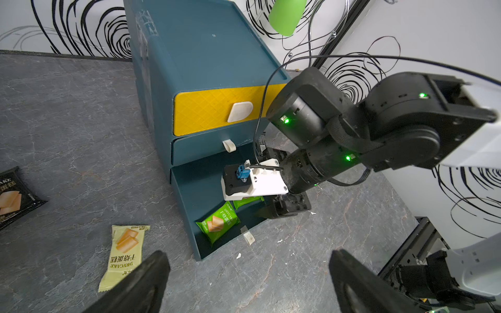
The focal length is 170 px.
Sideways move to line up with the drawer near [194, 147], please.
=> Left: 8.4 centimetres
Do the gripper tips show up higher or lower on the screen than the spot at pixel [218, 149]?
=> Lower
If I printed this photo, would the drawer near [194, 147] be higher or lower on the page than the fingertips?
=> Higher
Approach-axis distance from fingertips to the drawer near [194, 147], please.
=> Approx. 18.5 centimetres
